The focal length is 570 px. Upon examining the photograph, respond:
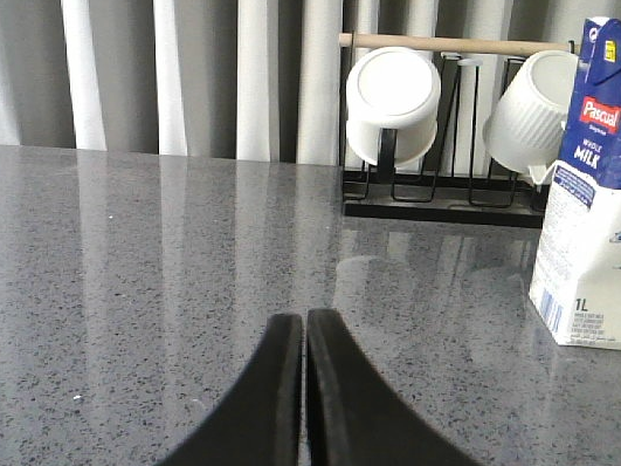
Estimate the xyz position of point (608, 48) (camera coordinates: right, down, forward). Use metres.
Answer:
(0.175, -0.108, 0.333)

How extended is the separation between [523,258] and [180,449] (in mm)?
471

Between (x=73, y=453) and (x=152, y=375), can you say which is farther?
(x=152, y=375)

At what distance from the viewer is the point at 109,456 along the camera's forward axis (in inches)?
10.87

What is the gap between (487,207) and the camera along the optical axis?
60.6cm

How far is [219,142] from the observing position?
31.11 inches

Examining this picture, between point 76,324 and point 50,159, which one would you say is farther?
point 50,159

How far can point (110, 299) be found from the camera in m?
0.411

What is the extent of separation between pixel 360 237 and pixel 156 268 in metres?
0.185

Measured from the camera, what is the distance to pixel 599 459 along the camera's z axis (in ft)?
0.925

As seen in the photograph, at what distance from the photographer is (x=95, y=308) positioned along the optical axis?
0.399 m

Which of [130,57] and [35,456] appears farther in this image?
[130,57]

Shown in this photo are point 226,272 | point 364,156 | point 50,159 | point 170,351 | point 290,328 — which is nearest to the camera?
point 290,328

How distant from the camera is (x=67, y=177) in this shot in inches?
26.26

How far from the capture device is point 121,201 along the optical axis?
23.39 inches

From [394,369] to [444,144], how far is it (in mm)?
426

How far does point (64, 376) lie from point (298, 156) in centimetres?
49.4

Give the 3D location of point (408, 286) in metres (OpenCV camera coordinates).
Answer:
(0.075, 0.041, 0.441)

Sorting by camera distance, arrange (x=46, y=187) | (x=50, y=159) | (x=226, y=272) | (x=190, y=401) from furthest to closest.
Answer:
(x=50, y=159), (x=46, y=187), (x=226, y=272), (x=190, y=401)

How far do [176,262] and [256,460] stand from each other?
0.412 m

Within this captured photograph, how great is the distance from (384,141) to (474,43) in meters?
0.154

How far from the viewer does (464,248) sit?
20.12 inches

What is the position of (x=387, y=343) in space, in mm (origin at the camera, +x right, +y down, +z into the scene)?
(49, 70, 368)
